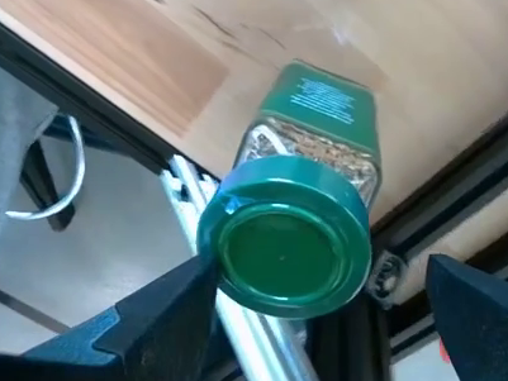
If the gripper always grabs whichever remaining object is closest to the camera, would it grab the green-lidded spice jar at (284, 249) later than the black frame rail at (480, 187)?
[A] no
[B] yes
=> A
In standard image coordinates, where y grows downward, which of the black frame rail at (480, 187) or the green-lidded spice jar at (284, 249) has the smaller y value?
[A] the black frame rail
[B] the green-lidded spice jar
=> A
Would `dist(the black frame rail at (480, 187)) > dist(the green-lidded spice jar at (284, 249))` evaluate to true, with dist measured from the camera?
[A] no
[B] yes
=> B
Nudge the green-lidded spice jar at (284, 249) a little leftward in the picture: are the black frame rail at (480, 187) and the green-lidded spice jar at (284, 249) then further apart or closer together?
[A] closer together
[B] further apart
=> B
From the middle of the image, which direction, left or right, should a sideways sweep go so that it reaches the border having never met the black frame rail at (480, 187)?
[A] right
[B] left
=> B
